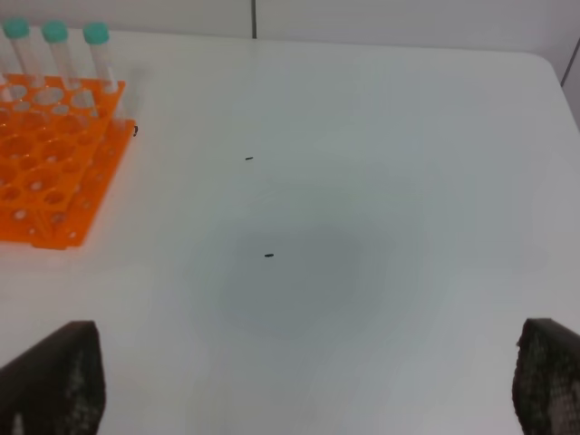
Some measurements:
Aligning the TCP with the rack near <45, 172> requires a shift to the left.
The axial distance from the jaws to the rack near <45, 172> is 33.8 cm.
